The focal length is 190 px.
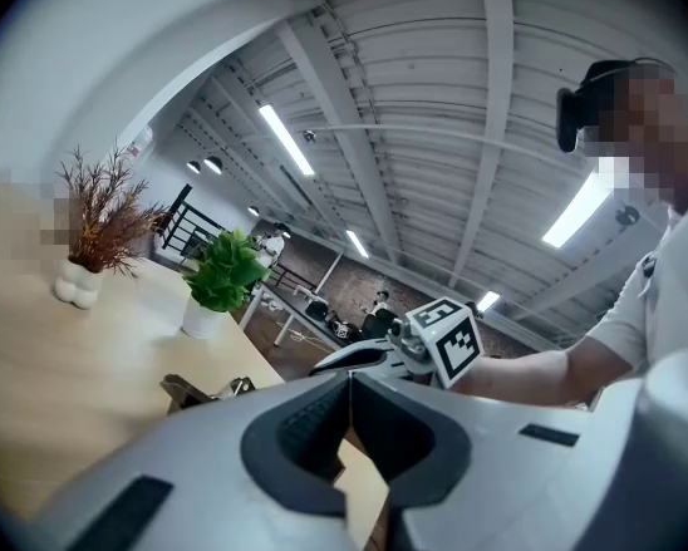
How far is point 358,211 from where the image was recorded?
13.832 ft

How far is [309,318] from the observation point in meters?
1.54

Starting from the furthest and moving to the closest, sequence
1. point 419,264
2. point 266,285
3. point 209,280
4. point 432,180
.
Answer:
point 419,264, point 432,180, point 266,285, point 209,280

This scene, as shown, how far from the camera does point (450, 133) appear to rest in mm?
1155

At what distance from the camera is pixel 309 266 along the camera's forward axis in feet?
16.86

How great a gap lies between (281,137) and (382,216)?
6.662ft

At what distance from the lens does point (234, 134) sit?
3.58 meters

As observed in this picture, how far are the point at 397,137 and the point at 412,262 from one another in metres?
3.22

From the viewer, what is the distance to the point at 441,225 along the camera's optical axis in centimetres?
291.6

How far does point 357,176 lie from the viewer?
96.11 inches

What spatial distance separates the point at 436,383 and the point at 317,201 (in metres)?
4.60

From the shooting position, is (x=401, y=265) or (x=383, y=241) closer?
(x=383, y=241)

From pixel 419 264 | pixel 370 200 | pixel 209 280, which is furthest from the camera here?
pixel 419 264

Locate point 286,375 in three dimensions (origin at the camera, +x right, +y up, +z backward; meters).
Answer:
(-0.615, -1.067, -1.838)

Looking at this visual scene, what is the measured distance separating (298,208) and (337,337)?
4314 millimetres

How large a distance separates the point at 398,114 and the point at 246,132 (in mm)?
3472

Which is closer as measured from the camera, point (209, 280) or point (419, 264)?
point (209, 280)

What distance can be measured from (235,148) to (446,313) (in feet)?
18.02

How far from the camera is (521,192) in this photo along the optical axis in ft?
4.75

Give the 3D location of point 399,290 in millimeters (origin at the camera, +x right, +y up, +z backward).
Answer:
(1396, -377, -4601)

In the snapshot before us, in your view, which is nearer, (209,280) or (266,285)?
(209,280)

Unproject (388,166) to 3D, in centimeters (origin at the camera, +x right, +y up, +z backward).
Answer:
(61.5, 154.4, -241.4)

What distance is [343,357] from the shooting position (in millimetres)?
233
